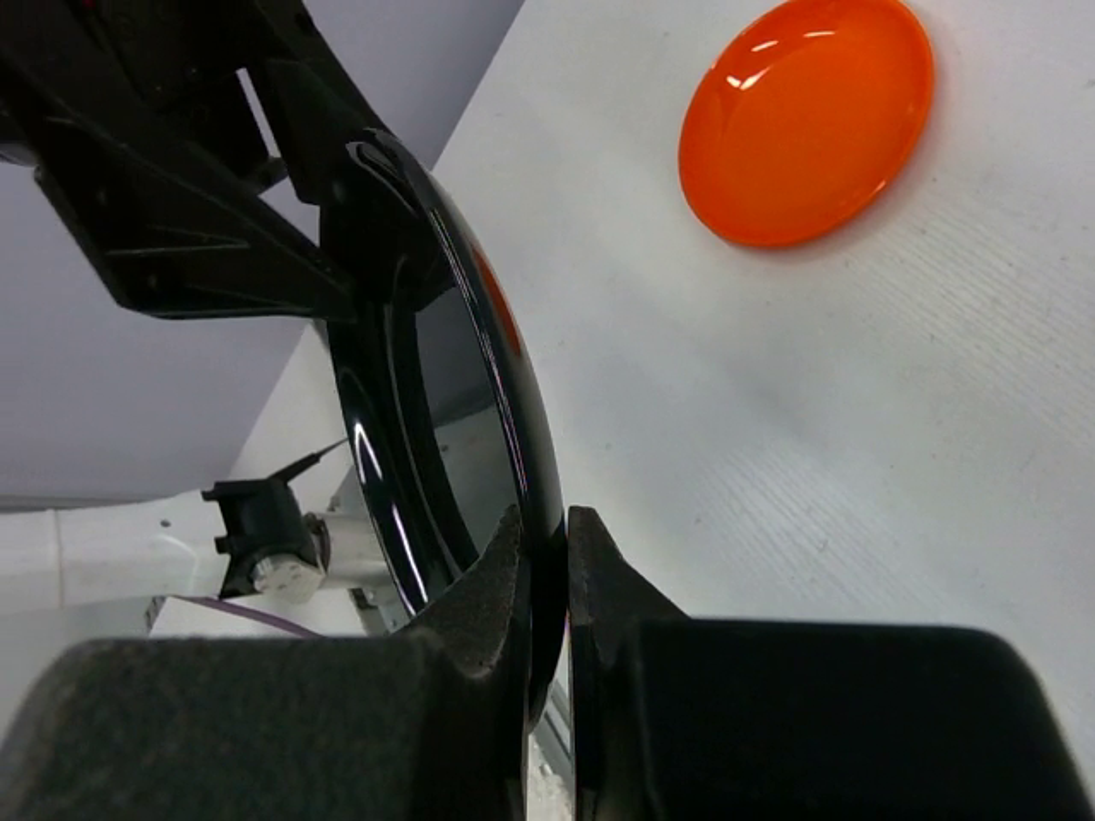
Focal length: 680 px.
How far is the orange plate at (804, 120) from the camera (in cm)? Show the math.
Actual size ≈ 14.5 cm
Edge pixels: (685, 123), (923, 123)
Apparent size = 923 − 685 = 238 px
Distance = focal length × actual size / apparent size = 680 × 14.5 / 238 = 41.4 cm
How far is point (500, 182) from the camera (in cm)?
57.7
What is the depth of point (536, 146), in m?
0.552
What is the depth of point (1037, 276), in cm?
31.2
